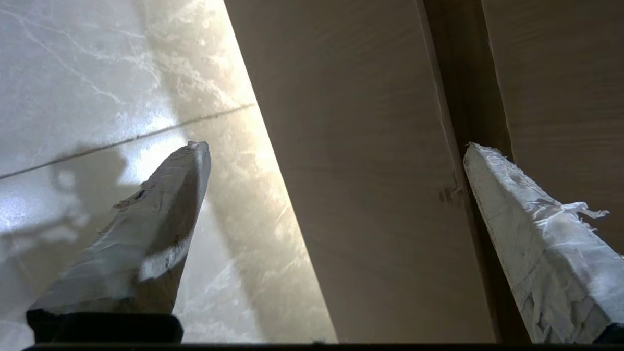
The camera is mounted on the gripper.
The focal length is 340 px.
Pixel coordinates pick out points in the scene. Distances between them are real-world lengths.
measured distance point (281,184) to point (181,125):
20 centimetres
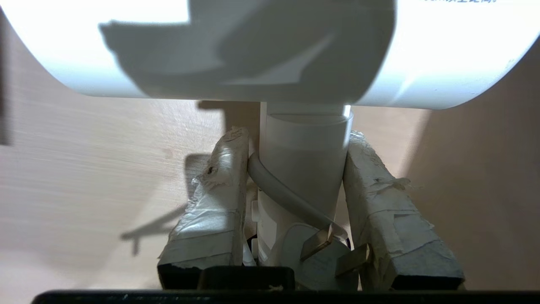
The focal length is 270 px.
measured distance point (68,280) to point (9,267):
9 centimetres
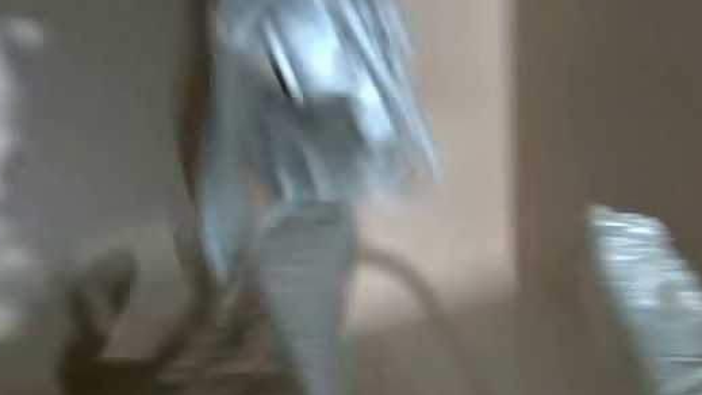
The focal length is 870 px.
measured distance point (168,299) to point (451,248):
11 centimetres
